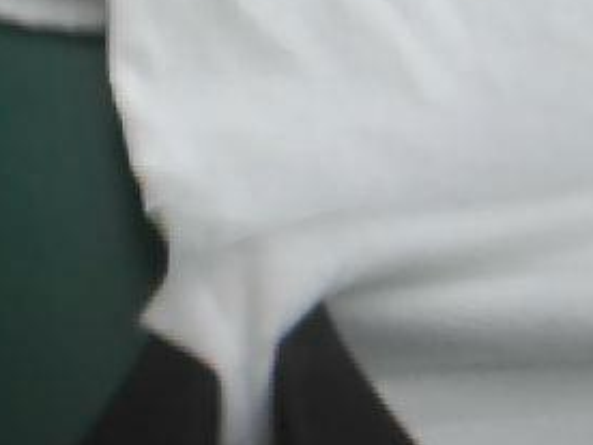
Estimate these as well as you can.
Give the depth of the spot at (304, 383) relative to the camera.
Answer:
Roughly 9.6 centimetres from the viewpoint.
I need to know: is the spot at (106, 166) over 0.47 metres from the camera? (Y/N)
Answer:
N
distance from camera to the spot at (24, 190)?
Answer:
28.4 centimetres.
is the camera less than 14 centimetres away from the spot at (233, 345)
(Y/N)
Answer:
Y
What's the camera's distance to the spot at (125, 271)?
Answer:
The camera is 27.8 centimetres from the spot at (125, 271).
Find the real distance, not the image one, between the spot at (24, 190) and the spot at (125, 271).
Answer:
It comes to 3.6 centimetres.
